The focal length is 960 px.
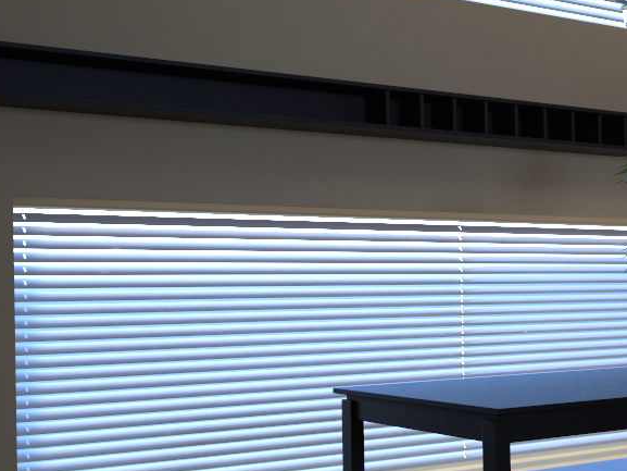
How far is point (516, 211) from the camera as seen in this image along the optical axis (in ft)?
17.9

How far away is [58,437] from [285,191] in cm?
157

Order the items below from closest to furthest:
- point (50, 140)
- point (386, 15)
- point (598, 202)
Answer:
point (50, 140), point (386, 15), point (598, 202)

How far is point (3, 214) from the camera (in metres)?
3.87

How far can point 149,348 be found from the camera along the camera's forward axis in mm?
4557

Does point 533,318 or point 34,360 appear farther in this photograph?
point 533,318

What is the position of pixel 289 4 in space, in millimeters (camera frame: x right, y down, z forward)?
(-120, -1105, 4715)

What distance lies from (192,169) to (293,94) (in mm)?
654

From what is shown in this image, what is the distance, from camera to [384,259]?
5.38m

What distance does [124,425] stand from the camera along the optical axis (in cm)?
446

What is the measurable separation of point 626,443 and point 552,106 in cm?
230

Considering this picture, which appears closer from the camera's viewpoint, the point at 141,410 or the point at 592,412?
the point at 592,412

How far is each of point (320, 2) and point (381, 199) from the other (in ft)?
3.33

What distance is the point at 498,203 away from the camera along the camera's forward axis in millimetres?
5385

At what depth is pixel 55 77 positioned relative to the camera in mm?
4008

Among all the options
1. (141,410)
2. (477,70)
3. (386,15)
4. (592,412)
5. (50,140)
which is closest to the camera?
(592,412)

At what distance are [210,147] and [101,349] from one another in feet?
3.51

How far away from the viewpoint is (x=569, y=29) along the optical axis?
18.9 ft

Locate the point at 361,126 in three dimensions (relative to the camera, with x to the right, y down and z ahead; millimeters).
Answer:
(223, -513, 4650)

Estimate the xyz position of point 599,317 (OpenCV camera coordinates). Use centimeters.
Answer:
(181, 52, 630)

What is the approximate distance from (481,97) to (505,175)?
548 mm

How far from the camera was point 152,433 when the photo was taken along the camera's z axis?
4.54 meters

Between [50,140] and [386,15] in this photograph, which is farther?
[386,15]
